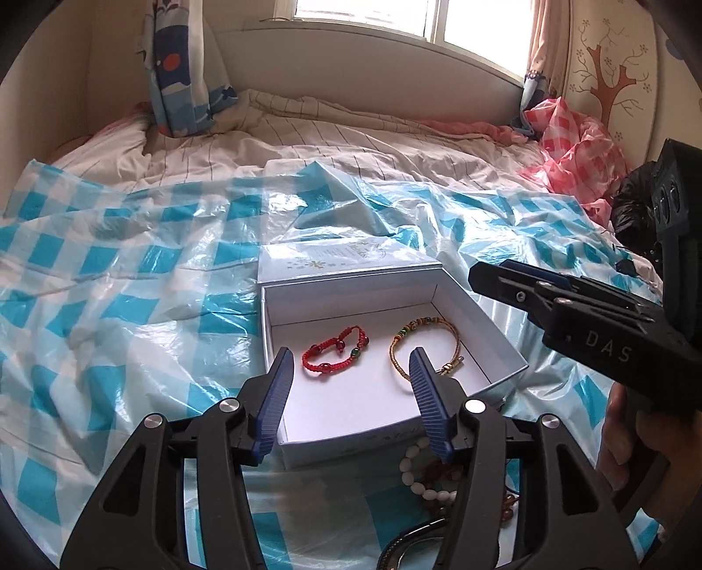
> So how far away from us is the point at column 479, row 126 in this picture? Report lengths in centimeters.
93 cm
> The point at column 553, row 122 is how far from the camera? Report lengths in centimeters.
73 cm
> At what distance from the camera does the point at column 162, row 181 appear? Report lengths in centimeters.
42 cm
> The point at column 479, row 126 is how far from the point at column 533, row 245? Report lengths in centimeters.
92 cm
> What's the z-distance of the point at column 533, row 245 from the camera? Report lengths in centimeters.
33 cm
